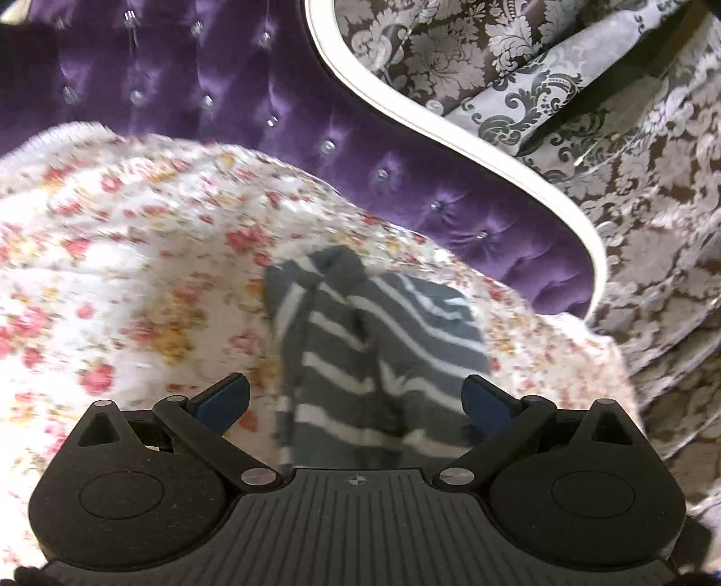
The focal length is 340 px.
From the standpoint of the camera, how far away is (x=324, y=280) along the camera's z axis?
11.53 inches

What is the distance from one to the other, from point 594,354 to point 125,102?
0.962 metres

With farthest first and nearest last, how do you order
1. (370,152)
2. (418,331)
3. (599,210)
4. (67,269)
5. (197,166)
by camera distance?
(599,210)
(370,152)
(197,166)
(418,331)
(67,269)

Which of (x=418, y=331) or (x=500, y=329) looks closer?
(x=418, y=331)

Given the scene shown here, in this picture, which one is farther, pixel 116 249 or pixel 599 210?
pixel 599 210

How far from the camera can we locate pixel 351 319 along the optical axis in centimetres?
27.2

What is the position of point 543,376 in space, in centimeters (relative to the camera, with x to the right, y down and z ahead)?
(27.3, 11.0, 42.5)

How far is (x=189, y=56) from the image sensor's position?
0.302 metres

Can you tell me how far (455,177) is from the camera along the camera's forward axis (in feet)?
1.495

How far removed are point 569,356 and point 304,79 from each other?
0.626 metres

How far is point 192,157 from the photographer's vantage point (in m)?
0.325

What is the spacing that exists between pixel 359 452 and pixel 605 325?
76.9 centimetres

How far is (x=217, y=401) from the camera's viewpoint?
0.345 ft

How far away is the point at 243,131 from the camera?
0.398m

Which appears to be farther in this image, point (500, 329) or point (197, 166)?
point (500, 329)

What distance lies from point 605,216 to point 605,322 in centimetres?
29.7

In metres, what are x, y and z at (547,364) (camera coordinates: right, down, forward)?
(0.299, 0.099, 0.456)

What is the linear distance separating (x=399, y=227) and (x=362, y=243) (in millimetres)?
111

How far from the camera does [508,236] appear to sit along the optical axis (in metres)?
0.497

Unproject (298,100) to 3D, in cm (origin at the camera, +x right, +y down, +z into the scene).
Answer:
(-7.7, -26.8, 38.7)

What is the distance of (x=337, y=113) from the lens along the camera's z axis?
0.408 metres

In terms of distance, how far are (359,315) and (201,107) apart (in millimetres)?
353

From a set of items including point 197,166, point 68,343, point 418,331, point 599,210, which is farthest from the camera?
point 599,210
